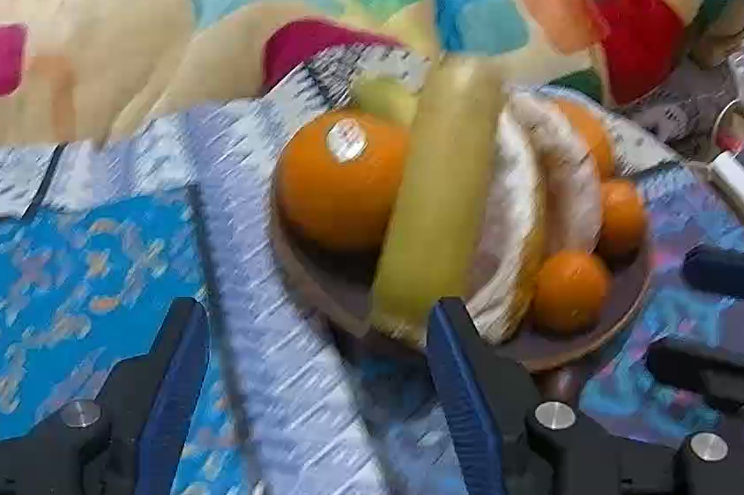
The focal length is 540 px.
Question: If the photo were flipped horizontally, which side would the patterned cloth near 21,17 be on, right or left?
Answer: right

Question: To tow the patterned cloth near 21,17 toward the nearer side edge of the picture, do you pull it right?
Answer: no

